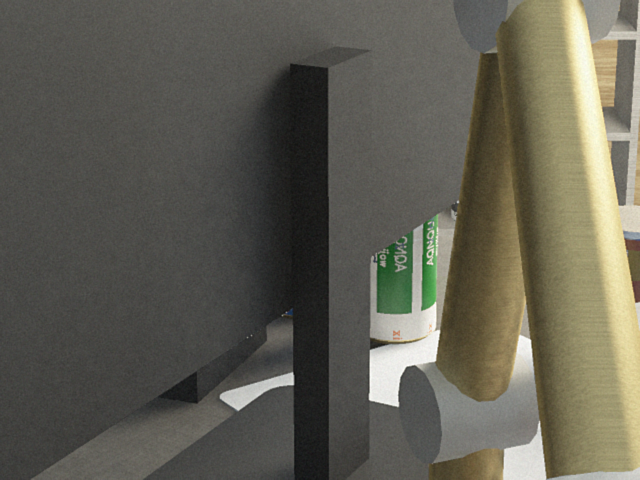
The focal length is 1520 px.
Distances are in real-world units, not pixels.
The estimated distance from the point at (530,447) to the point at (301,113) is 303 millimetres.
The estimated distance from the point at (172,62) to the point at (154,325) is 136 millimetres.
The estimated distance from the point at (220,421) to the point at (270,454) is 84 millimetres.
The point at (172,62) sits 768 millimetres from the camera.
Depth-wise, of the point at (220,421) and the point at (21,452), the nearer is the point at (21,452).
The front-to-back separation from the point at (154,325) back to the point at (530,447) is 239 millimetres.
